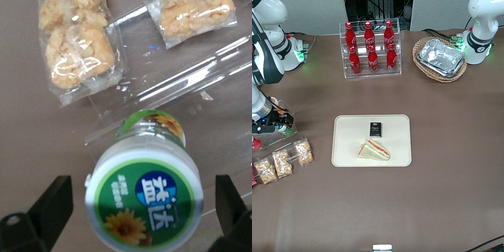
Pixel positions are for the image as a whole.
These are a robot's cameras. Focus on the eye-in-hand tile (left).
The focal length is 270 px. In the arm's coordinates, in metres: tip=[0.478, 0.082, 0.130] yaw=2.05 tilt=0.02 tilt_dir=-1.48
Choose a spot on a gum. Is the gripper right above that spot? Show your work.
Gum: pixel (143, 197)
Where the gripper would land: (146, 180)
Offset right in the image ≈ 0.001 m
Offset up in the image ≈ 0.007 m (as if seen from straight overhead; perspective puts the point's pixel below the landing spot)
Image right, in the arm's axes = (cos(yaw), sin(yaw)) = (cos(2.05), sin(2.05)) = (-0.461, 0.887)
Image up, in the arm's axes = (-sin(yaw), cos(yaw)) = (-0.887, -0.461)
Move = offset right · image right + offset up · image up = 0.001 · (-0.461, 0.887) + 0.007 · (-0.887, -0.461) = (-0.007, -0.002) m
Goal = tip + move = (0.478, 0.082) + (-0.007, -0.002) = (0.471, 0.080) m
Distance to move = √((-0.007)² + (-0.002)²) = 0.007 m
Lined up (within 0.02 m)? 0.007 < 0.02, so yes
